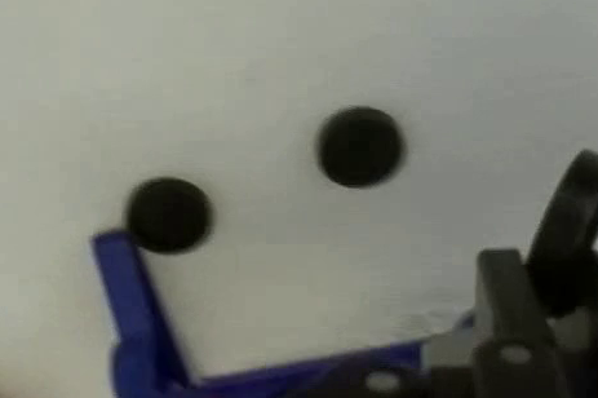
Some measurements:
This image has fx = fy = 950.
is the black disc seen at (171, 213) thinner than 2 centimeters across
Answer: nope
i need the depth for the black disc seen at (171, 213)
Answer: 34.6 centimeters or so.
